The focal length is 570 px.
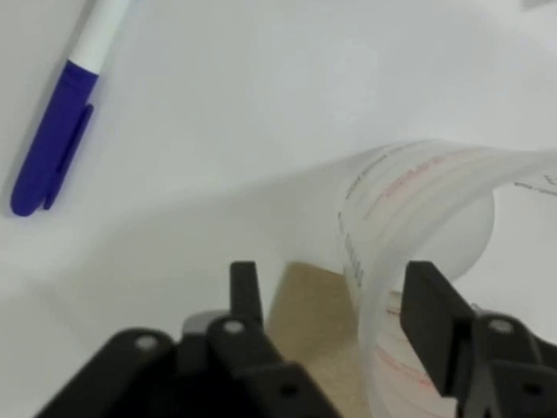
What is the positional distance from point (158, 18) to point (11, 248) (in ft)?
0.36

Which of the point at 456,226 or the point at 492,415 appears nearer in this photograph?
the point at 492,415

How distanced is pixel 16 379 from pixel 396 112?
200mm

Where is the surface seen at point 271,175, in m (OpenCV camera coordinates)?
(-0.003, -0.013, 0.234)

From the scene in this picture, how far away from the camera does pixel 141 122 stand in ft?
0.73

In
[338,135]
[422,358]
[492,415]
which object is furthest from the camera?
[338,135]

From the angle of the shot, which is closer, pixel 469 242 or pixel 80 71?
pixel 80 71

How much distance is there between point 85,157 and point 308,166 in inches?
3.52

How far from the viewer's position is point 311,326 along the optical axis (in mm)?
251

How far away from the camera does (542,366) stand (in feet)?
0.35

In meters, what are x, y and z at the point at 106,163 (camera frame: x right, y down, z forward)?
(-0.069, -0.018, 0.226)

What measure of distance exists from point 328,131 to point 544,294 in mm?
120

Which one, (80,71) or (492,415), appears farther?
(80,71)

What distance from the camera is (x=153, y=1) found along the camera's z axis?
0.697ft

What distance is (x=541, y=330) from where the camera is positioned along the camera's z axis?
26.4 centimetres

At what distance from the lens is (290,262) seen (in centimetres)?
24.5

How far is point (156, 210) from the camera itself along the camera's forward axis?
0.23m

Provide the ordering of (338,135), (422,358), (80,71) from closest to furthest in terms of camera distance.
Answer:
1. (422,358)
2. (80,71)
3. (338,135)

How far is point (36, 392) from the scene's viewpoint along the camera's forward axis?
24.9cm

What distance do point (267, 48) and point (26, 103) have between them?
0.10 m

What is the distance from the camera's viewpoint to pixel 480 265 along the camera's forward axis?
0.25m

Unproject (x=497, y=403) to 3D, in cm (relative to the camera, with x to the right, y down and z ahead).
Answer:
(3.5, 3.2, 9.5)
